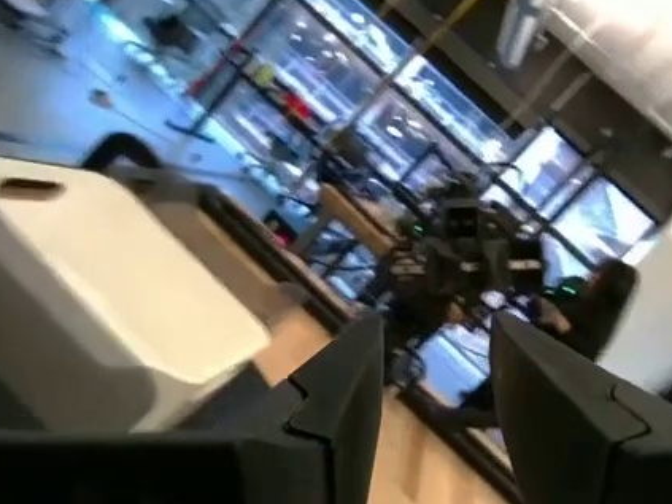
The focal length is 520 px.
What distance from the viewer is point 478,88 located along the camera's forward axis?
4.225m

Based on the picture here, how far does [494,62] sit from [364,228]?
2.890 metres

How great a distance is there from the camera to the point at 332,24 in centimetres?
436.3

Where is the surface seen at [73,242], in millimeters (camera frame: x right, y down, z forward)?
(-210, -8, 439)

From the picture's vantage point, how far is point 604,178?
407.2cm

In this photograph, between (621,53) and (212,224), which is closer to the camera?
(212,224)

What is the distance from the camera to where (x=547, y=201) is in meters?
4.146

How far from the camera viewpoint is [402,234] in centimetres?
227.5

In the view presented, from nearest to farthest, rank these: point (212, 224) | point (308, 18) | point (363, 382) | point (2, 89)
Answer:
point (363, 382)
point (212, 224)
point (2, 89)
point (308, 18)

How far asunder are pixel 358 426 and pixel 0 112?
3099mm

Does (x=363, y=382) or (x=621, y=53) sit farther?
(x=621, y=53)

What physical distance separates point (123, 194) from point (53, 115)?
3.022 metres

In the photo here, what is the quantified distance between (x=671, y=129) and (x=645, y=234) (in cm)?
87.8

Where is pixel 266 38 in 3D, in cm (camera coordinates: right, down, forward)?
(-58.9, -183.0, 449.7)

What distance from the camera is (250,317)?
415 mm

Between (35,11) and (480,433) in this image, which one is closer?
(480,433)

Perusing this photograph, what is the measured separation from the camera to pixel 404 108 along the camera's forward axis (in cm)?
426.3

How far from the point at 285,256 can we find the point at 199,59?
4267mm

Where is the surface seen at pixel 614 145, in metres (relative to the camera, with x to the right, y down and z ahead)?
(2.317, -0.889, 4.049)

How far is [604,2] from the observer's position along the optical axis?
337.6 centimetres

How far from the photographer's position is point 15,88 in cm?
296.6

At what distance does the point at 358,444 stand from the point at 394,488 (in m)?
0.518

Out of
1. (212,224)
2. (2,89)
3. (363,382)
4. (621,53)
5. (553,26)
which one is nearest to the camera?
(363,382)
